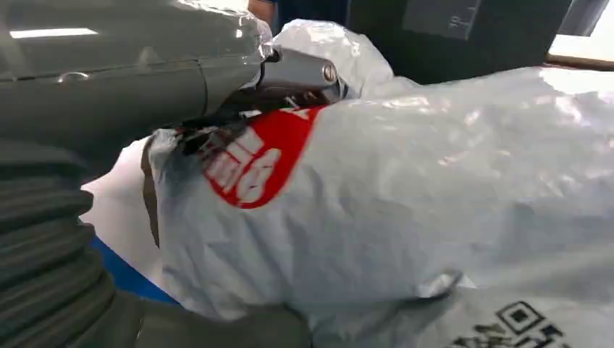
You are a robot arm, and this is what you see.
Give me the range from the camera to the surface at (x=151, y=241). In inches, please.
5.8
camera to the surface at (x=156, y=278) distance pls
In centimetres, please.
12.9
